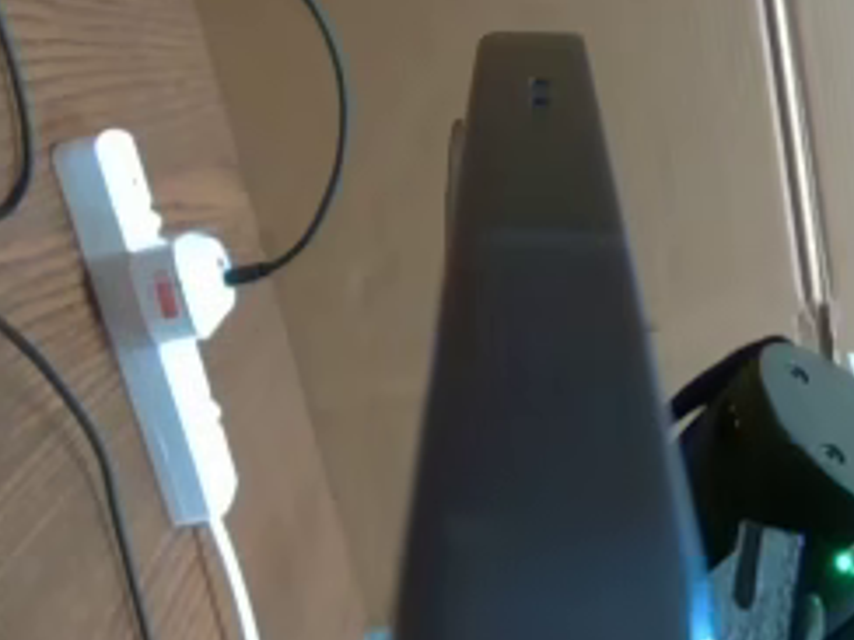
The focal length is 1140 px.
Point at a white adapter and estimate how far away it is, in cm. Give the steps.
Pixel: (155, 278)
Opposite edges: (112, 131), (234, 492)
Apparent size = √((234 - 112)² + (492 - 131)²) = 381 px
Actual size ≈ 20.2 cm
Distance = focal length × actual size / apparent size = 1140 × 20.2 / 381 = 60.4 cm
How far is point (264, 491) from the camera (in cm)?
79.0
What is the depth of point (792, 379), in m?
0.256
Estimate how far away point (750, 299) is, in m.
0.936
